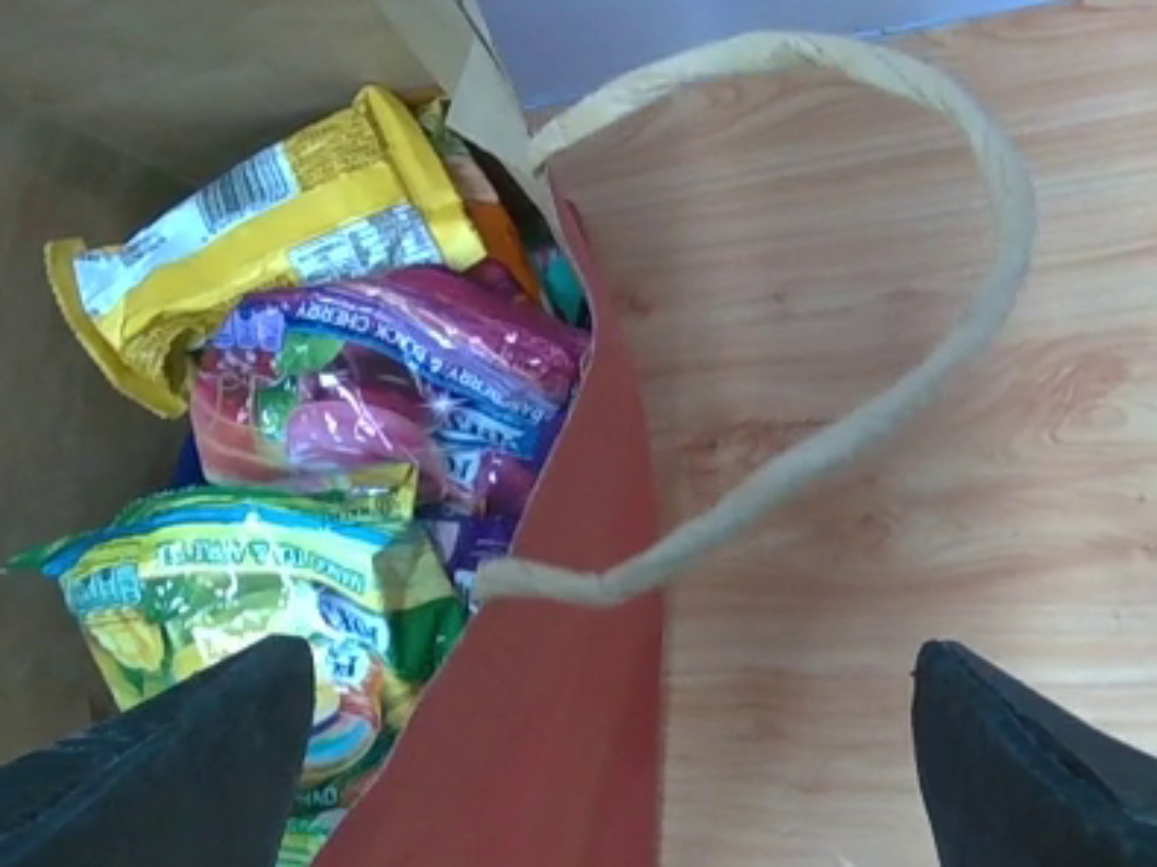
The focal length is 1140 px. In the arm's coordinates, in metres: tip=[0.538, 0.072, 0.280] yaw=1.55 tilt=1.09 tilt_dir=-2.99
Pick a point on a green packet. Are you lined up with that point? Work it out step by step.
Green packet: at (200, 572)
Spot straight below the gripper: (872, 720)
Offset right in the picture ≈ -0.165 m
Offset up in the picture ≈ 0.038 m
Picture right, in the arm's axes = (cos(yaw), sin(yaw)) = (cos(1.55), sin(1.55)) = (0.021, 1.000)
Picture up, in the arm's axes = (-sin(yaw), cos(yaw)) = (-1.000, 0.021)
Move = offset right × picture right + offset up × picture up = -0.165 × (0.021, 1.000) + 0.038 × (-1.000, 0.021) = (-0.041, -0.164) m
Goal = tip + move = (0.538, 0.072) + (-0.041, -0.164) = (0.497, -0.092) m
Distance to move = √((-0.041)² + (-0.164)²) = 0.169 m
Lined up (within 0.02 m)? 0.169 ≥ 0.02, so no
